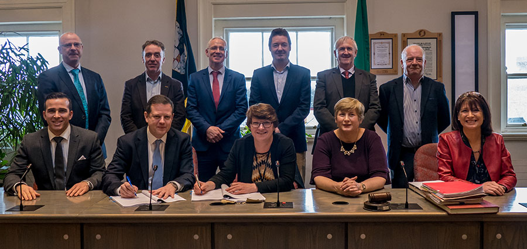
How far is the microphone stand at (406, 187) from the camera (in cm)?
200.0
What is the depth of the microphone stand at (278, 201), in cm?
206.0
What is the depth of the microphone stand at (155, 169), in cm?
202.9
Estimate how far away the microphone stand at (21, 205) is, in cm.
203.9
